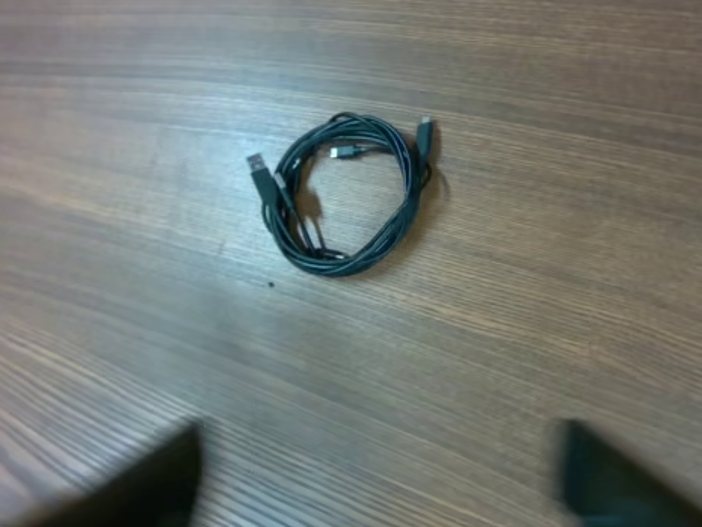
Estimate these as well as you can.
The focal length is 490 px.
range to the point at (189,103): 18 inches
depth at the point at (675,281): 12 inches
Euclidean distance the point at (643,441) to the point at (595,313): 3 inches
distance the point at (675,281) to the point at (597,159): 4 inches
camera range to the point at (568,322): 12 inches
